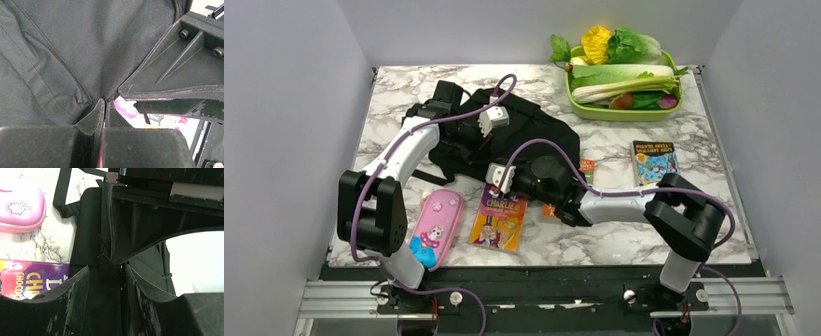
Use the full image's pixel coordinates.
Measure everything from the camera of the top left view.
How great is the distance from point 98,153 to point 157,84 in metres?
0.07

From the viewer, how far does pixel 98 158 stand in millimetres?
63

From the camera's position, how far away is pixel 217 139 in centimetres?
32.8

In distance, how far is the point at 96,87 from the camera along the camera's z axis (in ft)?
0.64

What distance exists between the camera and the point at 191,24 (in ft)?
0.33

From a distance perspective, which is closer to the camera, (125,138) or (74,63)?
(125,138)

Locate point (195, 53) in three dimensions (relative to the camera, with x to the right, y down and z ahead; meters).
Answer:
(0.063, -0.024, 0.103)

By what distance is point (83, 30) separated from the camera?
20.6 cm

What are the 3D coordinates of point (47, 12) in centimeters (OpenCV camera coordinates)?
(-10.2, -11.4, 21.2)

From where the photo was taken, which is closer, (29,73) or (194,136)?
(29,73)

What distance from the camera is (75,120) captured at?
20.0 centimetres

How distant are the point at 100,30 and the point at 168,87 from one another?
138 mm

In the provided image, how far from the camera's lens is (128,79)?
0.413ft

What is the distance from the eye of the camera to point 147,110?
0.15m

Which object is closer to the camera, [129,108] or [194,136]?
[129,108]

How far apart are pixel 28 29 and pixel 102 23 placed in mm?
114

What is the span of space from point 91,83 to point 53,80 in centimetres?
6.0
